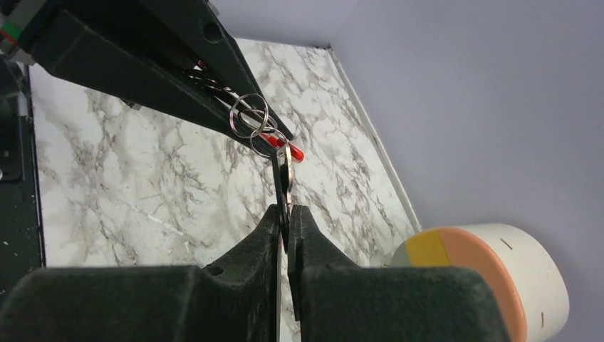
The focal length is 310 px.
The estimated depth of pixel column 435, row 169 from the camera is 73.4 cm.
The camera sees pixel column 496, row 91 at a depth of 59.6 cm.
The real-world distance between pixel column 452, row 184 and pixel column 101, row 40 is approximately 72.5 cm.
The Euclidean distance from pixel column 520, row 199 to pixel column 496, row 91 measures 21.4 cm.
